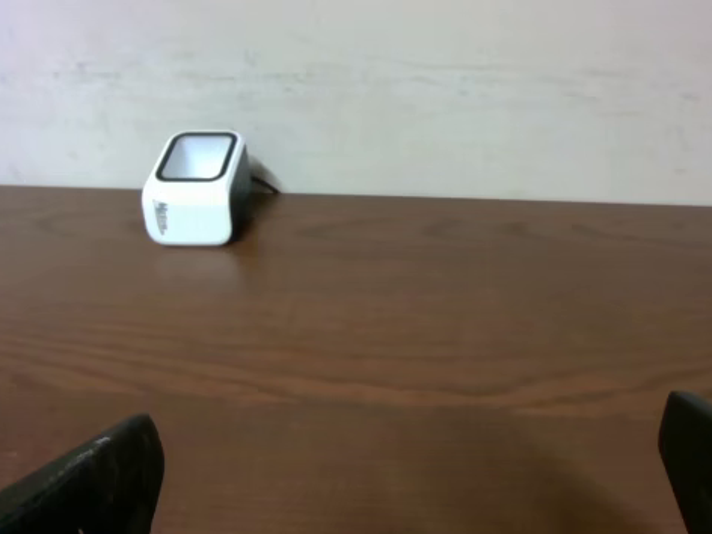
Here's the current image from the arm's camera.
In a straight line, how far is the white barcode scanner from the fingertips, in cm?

44

